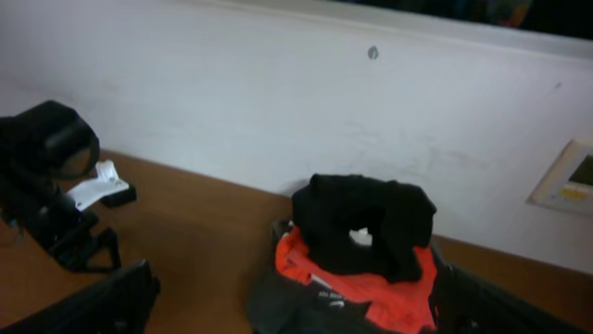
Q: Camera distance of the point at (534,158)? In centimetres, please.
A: The camera is 50.6 centimetres from the point at (534,158).
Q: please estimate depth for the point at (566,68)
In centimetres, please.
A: The point at (566,68) sits about 43.0 centimetres away.
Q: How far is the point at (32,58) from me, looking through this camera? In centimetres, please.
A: I'd say 66.2 centimetres.
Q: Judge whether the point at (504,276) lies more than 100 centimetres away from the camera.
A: No
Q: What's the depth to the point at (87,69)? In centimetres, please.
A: 64.0 centimetres, roughly.
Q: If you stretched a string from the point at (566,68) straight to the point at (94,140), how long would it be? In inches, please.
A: I get 26.1 inches.
